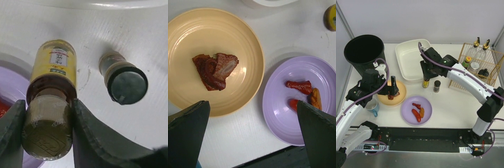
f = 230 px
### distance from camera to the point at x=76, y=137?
12 cm

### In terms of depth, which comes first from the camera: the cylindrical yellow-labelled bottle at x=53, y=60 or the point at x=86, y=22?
the cylindrical yellow-labelled bottle at x=53, y=60

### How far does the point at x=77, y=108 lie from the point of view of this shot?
12 cm

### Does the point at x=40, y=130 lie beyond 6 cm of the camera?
yes

